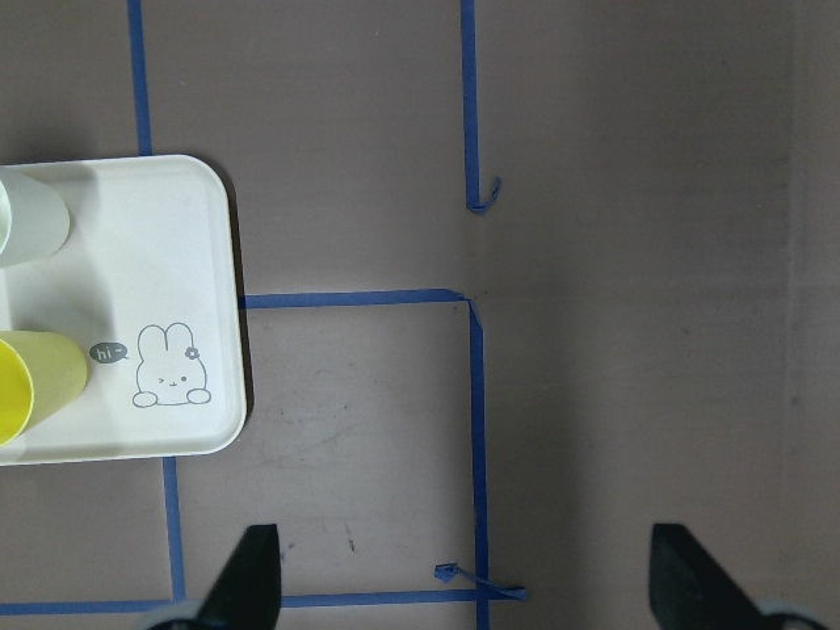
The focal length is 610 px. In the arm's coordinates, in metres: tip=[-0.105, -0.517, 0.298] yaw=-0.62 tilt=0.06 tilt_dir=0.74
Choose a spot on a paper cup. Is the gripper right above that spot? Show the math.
Paper cup: at (33, 210)
Going straight down, the gripper lands at: (438, 371)
Error right in the image ≈ -0.267 m
Error up in the image ≈ 0.120 m
Image right, in the arm's axes = (cos(yaw), sin(yaw)) = (cos(-0.62), sin(-0.62)) = (0.814, -0.581)
Image up, in the arm's axes = (-sin(yaw), cos(yaw)) = (0.581, 0.814)
Move = error right × image right + error up × image up = -0.267 × (0.814, -0.581) + 0.120 × (0.581, 0.814) = (-0.148, 0.253) m
Target = tip + move = (-0.105, -0.517) + (-0.148, 0.253) = (-0.253, -0.264) m
Distance to move = √((-0.148)² + 0.253²) = 0.293 m
Lined up (within 0.02 m)? 0.293 ≥ 0.02, so no
